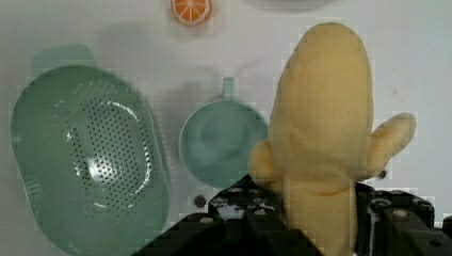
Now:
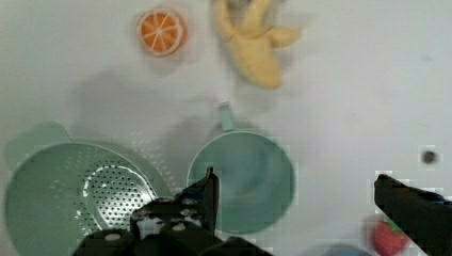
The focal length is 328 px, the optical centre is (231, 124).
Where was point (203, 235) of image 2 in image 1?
on the gripper
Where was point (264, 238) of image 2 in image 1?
hidden
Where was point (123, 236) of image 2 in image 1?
on the gripper
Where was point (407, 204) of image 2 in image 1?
on the gripper
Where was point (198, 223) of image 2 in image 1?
on the gripper
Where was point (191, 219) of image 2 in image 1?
on the gripper
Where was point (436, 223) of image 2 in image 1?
on the gripper
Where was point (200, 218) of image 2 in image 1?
on the gripper
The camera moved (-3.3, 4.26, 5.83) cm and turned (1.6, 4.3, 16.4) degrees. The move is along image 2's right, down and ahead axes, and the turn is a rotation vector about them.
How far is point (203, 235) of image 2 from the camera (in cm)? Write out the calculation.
Match in image 1: it moves with the camera, so can't triangulate
Depth by eye ≈ 9.8 cm
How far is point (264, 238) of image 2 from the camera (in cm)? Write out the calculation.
Match in image 1: hidden, so can't triangulate
Depth by eye ≈ 42.2 cm
